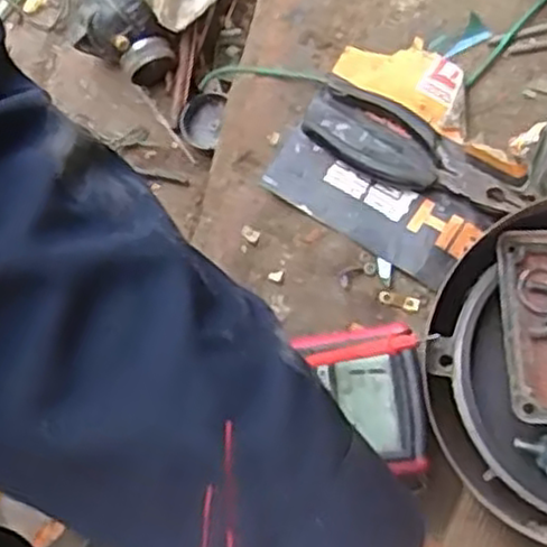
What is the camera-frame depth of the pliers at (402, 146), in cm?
54.5
